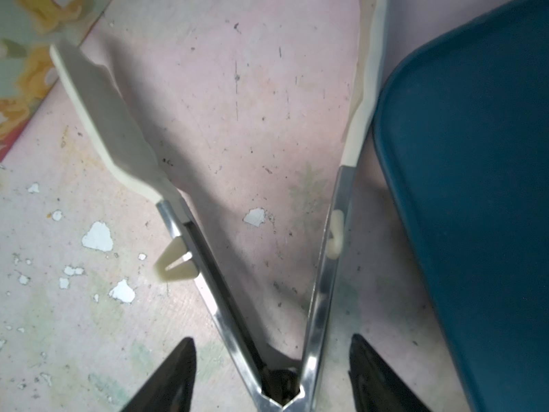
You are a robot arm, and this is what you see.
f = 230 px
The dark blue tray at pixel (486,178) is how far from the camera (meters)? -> About 0.115 m from the camera.
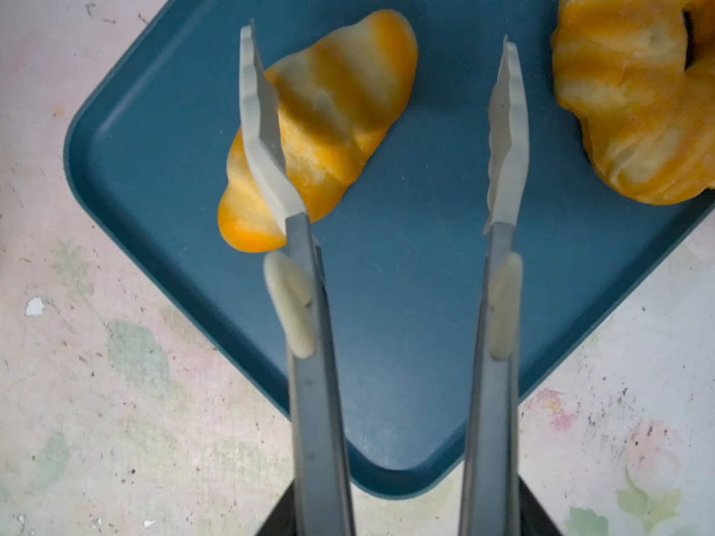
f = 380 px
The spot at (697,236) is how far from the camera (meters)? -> About 0.197 m from the camera.
